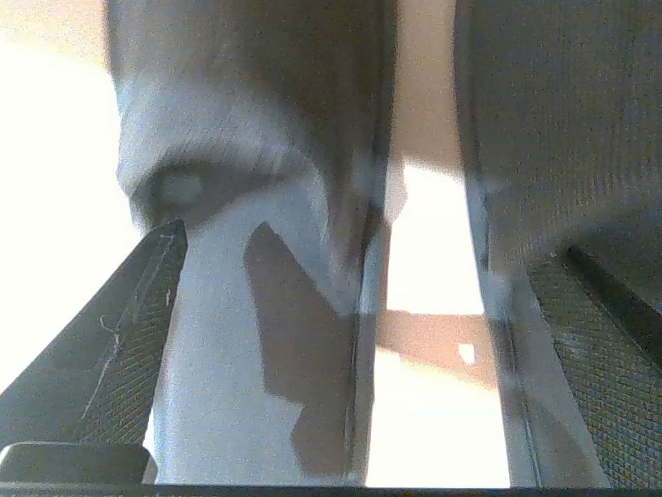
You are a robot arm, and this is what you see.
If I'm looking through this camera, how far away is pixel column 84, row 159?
roughly 17.2 cm
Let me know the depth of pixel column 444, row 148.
roughly 15.1 cm
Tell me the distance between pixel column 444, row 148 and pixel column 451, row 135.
roughly 0.5 cm
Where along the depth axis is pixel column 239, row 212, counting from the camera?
roughly 14.6 cm
